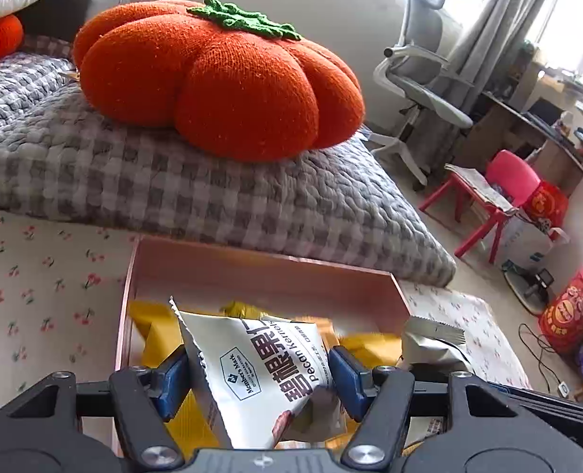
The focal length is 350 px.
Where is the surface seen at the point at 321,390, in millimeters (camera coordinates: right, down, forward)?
(12, 57, 122)

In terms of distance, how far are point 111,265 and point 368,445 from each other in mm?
282

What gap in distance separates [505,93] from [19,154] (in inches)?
108.51

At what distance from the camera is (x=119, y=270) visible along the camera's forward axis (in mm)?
281

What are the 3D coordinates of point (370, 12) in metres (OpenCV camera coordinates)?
(0.529, -1.431, 1.859)

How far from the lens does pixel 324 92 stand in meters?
0.354

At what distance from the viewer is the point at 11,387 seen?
0.539 ft

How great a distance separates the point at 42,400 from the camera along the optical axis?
6.8 cm

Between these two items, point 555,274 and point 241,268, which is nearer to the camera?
point 241,268

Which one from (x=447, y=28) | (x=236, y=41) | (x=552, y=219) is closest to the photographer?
(x=236, y=41)

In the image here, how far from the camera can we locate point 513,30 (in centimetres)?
165.1

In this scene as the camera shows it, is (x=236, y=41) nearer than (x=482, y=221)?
Yes

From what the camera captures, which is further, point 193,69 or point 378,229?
point 378,229

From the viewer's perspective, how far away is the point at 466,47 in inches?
69.65

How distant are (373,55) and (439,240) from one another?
4.409 ft

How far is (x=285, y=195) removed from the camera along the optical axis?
381 millimetres

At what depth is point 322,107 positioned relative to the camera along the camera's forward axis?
0.357 meters

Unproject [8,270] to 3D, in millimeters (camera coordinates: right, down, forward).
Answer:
(-243, 23, 229)

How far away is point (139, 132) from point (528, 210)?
5.513ft

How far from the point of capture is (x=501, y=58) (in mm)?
1843

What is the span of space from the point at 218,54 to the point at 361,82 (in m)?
2.124

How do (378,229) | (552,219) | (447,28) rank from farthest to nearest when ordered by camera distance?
1. (447,28)
2. (552,219)
3. (378,229)

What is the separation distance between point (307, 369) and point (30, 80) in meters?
0.587
